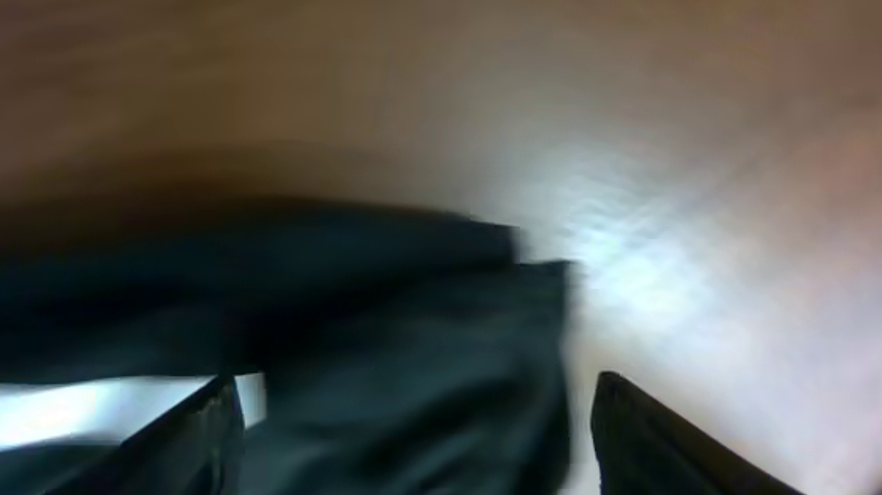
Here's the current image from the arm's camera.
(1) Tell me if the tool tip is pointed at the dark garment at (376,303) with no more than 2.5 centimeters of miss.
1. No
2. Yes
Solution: 1.
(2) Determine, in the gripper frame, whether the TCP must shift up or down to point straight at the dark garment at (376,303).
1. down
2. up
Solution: 1.
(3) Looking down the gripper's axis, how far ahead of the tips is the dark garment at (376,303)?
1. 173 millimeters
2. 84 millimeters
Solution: 2.
